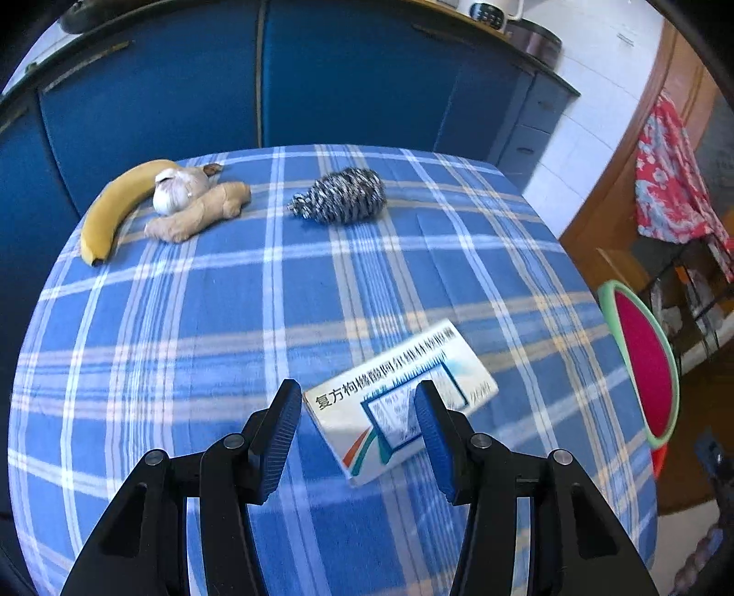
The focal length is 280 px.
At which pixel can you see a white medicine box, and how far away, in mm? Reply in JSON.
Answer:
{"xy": [390, 390], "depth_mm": 128}

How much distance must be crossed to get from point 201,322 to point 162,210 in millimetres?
120

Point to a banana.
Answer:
(117,206)

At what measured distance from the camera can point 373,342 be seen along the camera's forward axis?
162 mm

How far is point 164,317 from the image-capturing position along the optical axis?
0.491ft

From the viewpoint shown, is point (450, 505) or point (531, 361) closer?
point (450, 505)

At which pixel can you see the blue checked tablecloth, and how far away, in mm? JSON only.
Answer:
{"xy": [229, 321], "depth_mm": 156}

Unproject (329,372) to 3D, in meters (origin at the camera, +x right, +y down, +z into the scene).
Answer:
(-0.016, 0.032, 0.148)

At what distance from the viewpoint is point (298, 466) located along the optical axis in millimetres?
119

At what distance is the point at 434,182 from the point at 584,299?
19.8 centimetres

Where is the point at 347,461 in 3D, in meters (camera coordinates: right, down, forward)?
(-0.006, 0.064, 0.111)

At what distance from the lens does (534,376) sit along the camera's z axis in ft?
0.532

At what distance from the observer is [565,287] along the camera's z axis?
0.715 ft

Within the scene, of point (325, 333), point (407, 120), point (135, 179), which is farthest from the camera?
point (407, 120)

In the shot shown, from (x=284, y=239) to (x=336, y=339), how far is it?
8.9 centimetres

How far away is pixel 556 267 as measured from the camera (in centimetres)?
23.2

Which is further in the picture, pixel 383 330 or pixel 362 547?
pixel 383 330

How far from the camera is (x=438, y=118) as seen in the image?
58.4 cm

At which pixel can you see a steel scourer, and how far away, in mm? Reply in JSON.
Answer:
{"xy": [341, 201], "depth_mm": 190}

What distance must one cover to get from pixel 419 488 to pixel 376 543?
0.035 metres

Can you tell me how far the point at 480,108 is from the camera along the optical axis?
1.980ft
